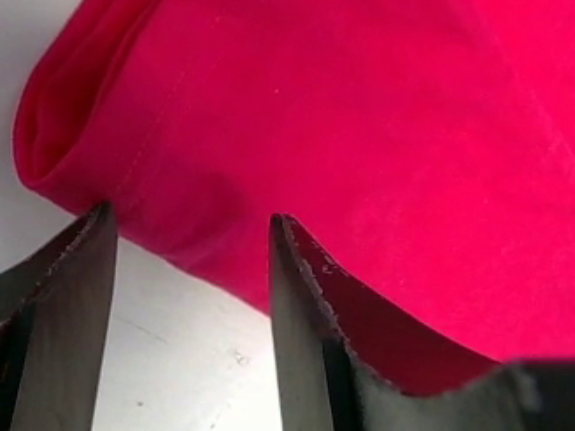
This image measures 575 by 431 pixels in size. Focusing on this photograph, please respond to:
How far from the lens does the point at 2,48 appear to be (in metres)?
0.14

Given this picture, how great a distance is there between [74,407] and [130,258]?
3.00 inches

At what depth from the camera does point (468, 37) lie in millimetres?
217

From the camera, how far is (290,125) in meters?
0.20

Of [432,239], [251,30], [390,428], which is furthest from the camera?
[432,239]

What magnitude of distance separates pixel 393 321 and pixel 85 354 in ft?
0.18

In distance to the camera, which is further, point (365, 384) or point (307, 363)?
point (307, 363)

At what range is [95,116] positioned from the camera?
15.7cm

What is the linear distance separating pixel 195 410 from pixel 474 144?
13.1cm

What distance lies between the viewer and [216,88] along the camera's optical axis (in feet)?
0.57

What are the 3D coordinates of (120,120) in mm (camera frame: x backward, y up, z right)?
(-161, 23, -40)

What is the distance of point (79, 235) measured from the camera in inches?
4.80

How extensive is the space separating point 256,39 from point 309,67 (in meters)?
0.02

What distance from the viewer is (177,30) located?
16.1cm

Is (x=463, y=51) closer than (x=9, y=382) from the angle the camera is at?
No

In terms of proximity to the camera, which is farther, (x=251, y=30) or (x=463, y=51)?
(x=463, y=51)

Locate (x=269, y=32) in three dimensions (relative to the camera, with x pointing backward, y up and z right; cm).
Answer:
(-17.6, 4.8, -0.5)

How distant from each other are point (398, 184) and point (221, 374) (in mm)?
85

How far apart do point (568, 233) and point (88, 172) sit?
0.22 metres

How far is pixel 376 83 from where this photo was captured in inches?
8.08

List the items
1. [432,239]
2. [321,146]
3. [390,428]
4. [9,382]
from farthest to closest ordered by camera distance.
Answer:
[432,239]
[321,146]
[9,382]
[390,428]

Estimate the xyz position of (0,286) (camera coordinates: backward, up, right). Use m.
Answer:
(-0.097, -0.010, -0.041)

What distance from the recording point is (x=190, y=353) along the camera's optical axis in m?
0.22
